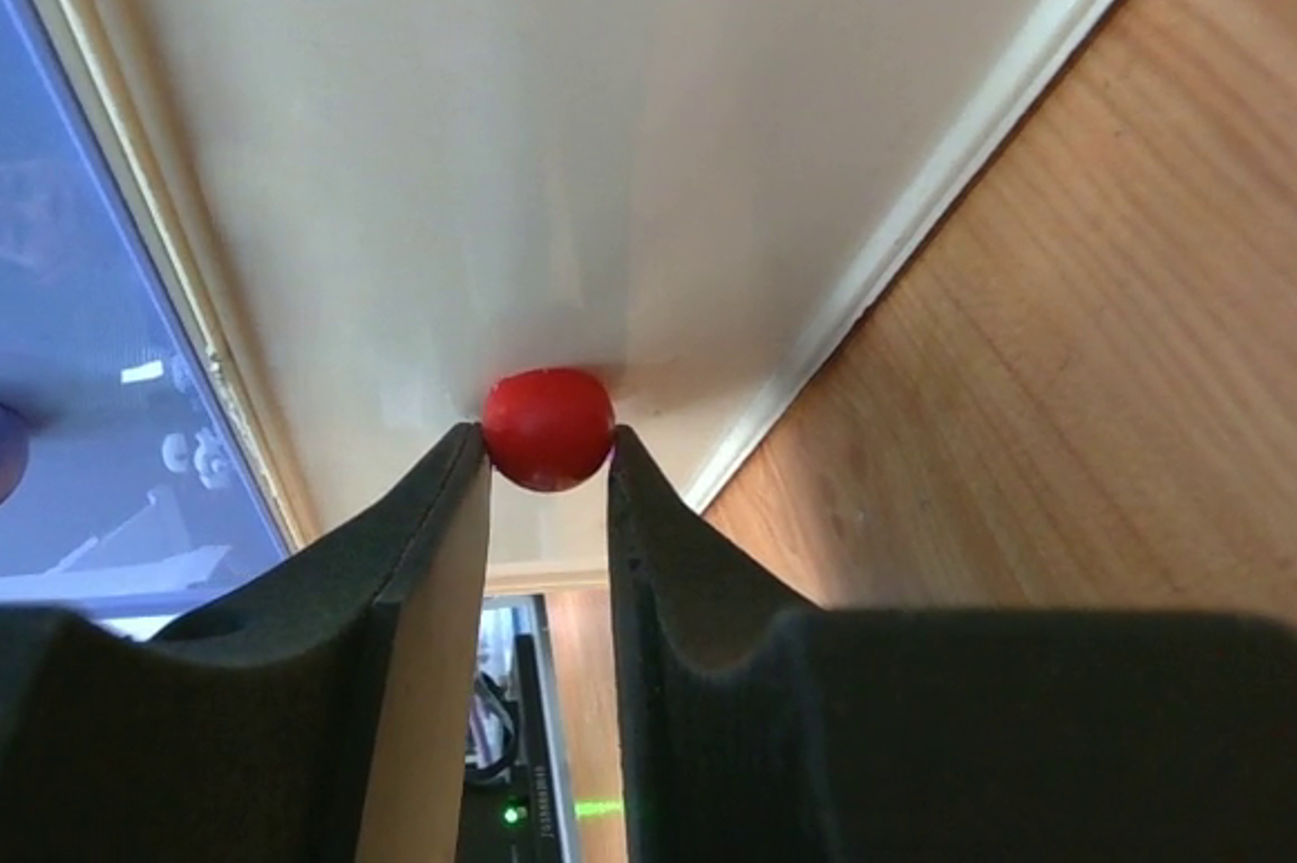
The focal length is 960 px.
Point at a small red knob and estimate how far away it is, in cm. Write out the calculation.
Position in the image: (546, 405)
Edges: (484, 430), (611, 430)
Span in the image = 611 - 484 = 127 px
Actual span ~ 1.7 cm
Depth = focal length * actual span / span in the image = 960 * 1.7 / 127 = 12.9 cm
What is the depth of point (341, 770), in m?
0.061
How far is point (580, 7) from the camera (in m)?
0.080
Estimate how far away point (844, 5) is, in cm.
8.2
